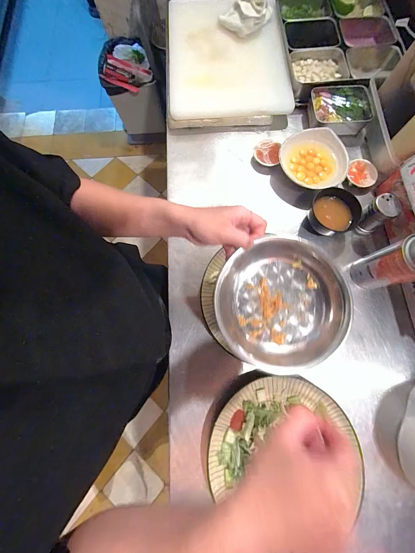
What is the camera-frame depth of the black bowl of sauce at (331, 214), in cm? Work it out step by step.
Opposite edges: (308, 211), (362, 211)
Physical size across the line of sight ~ 11.4 cm
Size in pixels = 362 - 308 = 54 px
Focal length ~ 250 px
Distance = focal length * physical size / size in pixels = 250 * 11.4 / 54 = 52.8 cm
